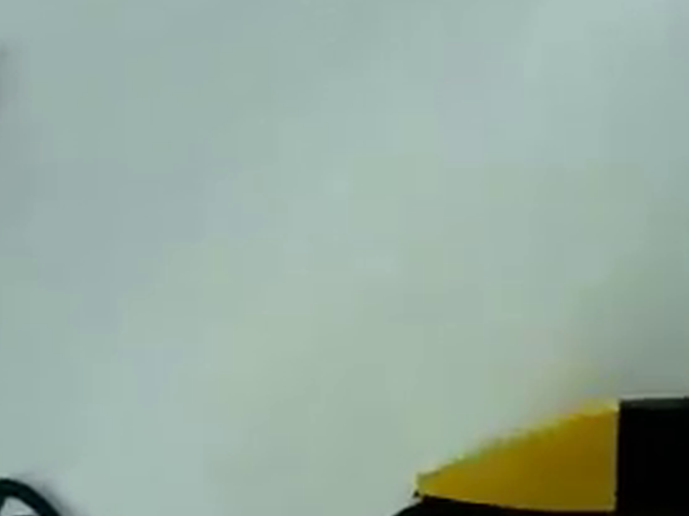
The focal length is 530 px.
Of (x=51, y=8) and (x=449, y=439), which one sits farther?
(x=51, y=8)

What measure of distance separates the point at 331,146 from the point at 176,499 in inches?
4.17

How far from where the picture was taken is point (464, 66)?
147mm

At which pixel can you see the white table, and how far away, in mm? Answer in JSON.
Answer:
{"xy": [469, 106], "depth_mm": 144}

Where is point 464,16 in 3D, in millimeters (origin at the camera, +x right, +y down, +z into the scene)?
(34, -77, 152)

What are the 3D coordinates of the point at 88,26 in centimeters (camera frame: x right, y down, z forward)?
(-10.2, -9.0, 17.4)

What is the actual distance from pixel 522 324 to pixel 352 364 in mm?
45

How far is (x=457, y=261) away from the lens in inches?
5.27

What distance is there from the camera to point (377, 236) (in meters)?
0.14

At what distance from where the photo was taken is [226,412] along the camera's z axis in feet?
0.44

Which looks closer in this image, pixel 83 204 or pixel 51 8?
pixel 83 204

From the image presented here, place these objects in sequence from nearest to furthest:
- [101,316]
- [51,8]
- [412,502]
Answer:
[412,502], [101,316], [51,8]

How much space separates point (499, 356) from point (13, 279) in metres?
0.15

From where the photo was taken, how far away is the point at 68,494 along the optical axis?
5.27 inches

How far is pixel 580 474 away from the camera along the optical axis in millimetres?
81

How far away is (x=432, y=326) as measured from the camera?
0.429ft

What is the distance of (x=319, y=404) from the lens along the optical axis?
0.427 feet

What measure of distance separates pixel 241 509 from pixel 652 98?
0.17m
